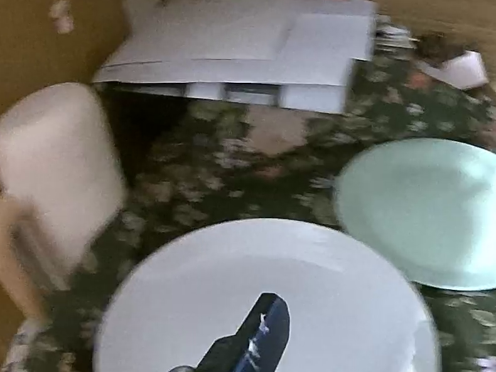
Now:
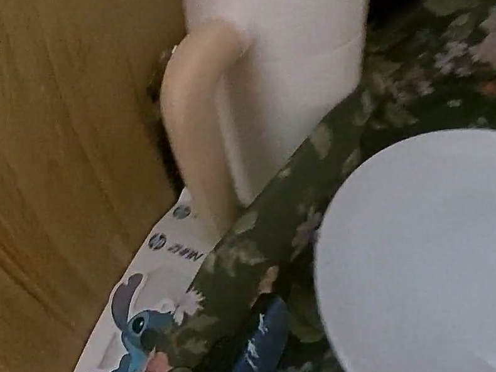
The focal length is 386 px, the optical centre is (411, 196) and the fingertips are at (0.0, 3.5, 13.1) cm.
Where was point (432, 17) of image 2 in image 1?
[202, 123]
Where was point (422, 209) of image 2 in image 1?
[181, 300]
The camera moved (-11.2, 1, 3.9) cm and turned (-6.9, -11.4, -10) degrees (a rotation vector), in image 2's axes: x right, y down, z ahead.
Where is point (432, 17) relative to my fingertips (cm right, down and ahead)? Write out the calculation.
In image 1: (202, 123)
Lens distortion: too large to triangulate
Estimated depth ≈ 25.2 cm
Right of the camera ≈ 1.5 cm
Down from the camera ≈ -12.7 cm
From the fingertips = (right, down, depth) − fingertips = (1.5, -12.7, 25.2) − (0.0, 3.5, 13.1) = (1.5, -16.2, 12.1) cm
Between the fingers? no
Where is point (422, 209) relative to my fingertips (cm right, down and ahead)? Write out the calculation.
In image 1: (181, 300)
Lens distortion: too large to triangulate
Estimated depth ≈ 19.5 cm
Right of the camera = (x − centre x) × depth ÷ focal length = (422 − 411) × 19.5 ÷ 386 = 0.6 cm
Down from the camera = (y − centre y) × depth ÷ focal length = (209 − 196) × 19.5 ÷ 386 = 0.7 cm
From the fingertips = (right, down, depth) − fingertips = (0.6, 0.7, 19.5) − (0.0, 3.5, 13.1) = (0.6, -2.8, 6.4) cm
Between the fingers? no
